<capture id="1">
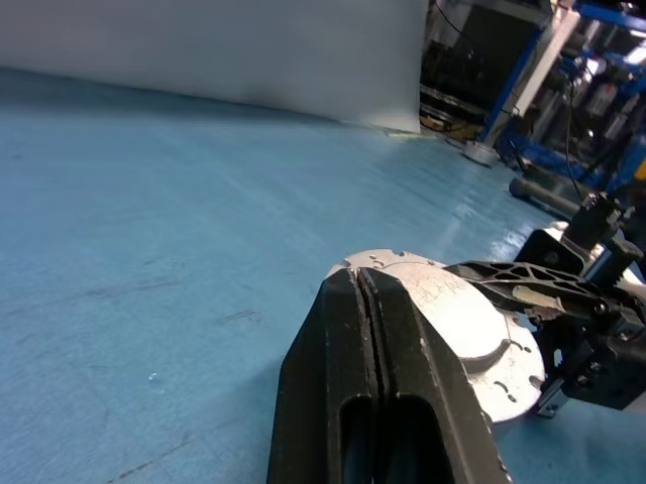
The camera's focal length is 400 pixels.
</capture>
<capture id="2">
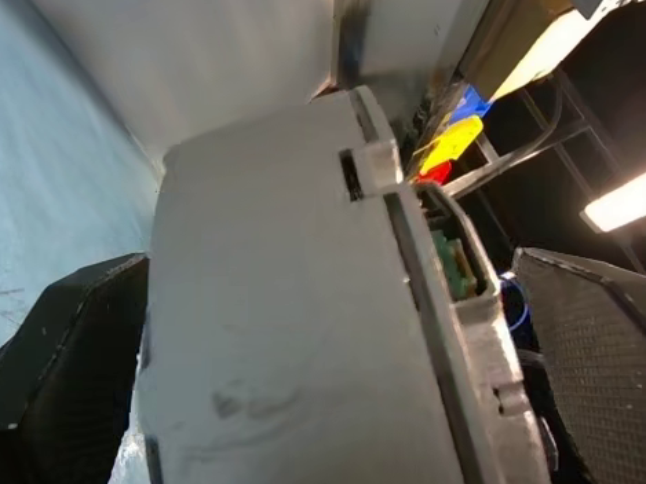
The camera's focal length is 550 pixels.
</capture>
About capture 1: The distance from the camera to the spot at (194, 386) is 16.5 cm.
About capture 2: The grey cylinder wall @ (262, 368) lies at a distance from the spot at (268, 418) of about 0.6 cm.
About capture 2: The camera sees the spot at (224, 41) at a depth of 75.6 cm.
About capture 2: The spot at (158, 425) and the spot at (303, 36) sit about 82.6 cm from each other.
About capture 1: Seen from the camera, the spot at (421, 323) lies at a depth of 7.5 cm.
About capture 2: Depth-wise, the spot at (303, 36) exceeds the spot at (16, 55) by 40.4 cm.
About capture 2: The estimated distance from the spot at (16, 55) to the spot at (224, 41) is 38.1 cm.
